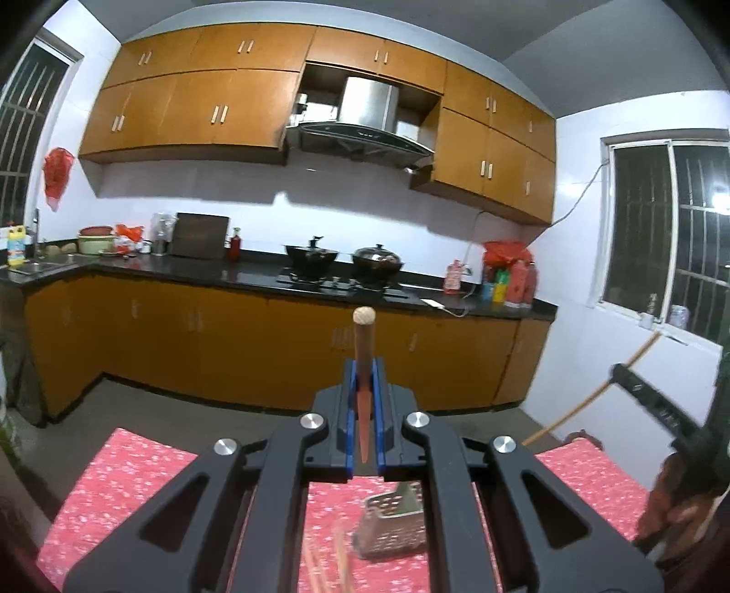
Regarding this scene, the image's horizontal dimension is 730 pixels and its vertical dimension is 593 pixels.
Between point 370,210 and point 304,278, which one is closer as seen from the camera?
point 304,278

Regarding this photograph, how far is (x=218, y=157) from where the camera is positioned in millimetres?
1482

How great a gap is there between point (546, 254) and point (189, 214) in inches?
103.90

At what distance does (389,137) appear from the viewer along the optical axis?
134.9 cm

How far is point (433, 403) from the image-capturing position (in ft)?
5.427

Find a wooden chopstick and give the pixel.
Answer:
[363, 346]

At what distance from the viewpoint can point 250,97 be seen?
3.938 feet

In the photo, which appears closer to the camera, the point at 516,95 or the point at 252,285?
the point at 252,285

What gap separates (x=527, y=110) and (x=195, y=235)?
8.541 feet

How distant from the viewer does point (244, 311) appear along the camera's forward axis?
1281 millimetres

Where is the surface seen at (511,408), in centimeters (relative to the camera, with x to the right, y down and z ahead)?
(116.2, 87.9, 187.0)

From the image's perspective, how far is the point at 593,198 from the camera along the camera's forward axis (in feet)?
4.512

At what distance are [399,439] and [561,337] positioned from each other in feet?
6.932

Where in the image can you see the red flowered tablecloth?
(122, 475)

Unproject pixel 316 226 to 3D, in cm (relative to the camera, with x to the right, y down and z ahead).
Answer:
(-31.6, -46.9, 180.5)

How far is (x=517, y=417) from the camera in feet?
5.755

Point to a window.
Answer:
[671, 237]

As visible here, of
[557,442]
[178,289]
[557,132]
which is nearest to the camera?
[178,289]

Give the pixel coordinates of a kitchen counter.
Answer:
(256, 273)

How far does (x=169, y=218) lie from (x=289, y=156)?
36.26 inches

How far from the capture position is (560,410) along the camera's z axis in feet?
4.951
